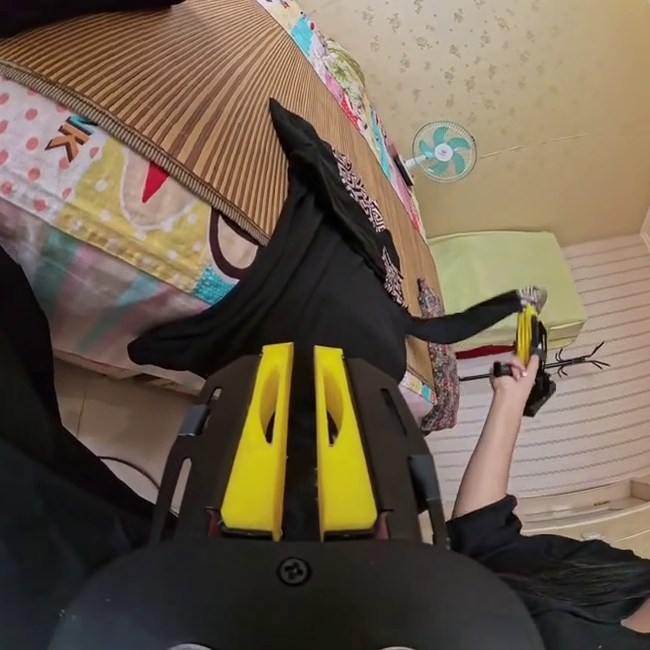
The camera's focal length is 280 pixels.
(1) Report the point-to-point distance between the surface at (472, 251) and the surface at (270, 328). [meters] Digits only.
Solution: 2.47
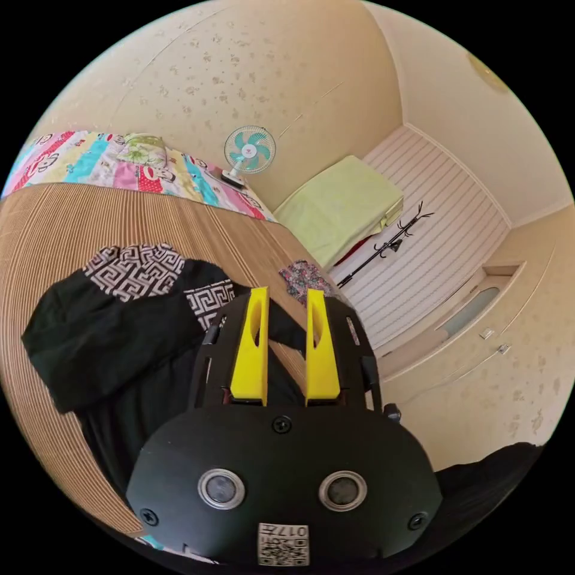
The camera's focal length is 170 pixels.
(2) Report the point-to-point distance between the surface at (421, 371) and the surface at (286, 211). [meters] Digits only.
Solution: 2.26
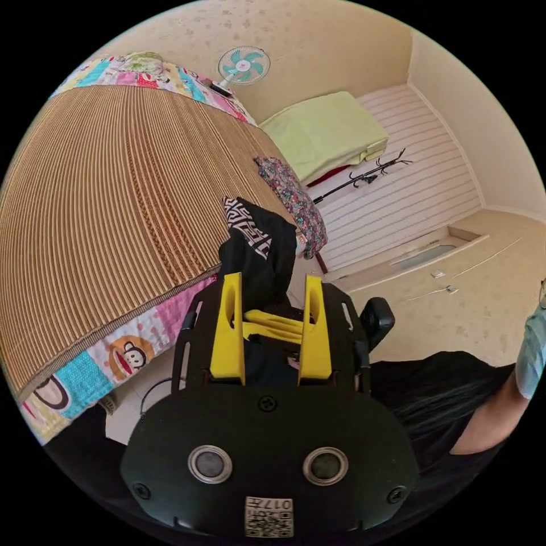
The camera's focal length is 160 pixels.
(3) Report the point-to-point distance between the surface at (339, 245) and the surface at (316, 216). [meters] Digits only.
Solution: 1.59
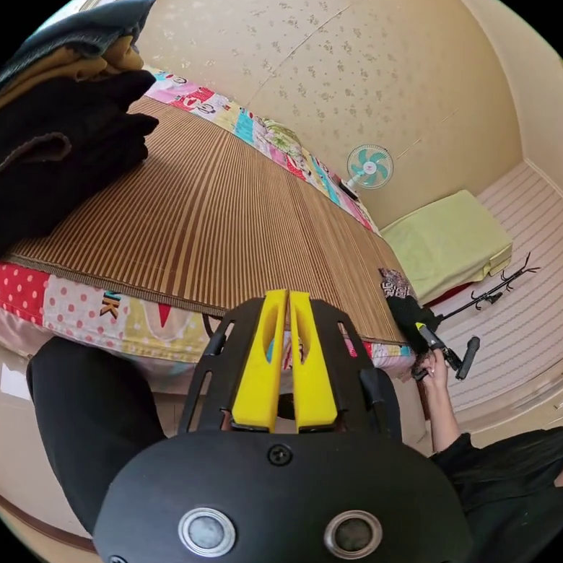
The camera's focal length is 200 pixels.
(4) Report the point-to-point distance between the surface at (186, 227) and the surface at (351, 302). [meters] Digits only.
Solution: 0.49
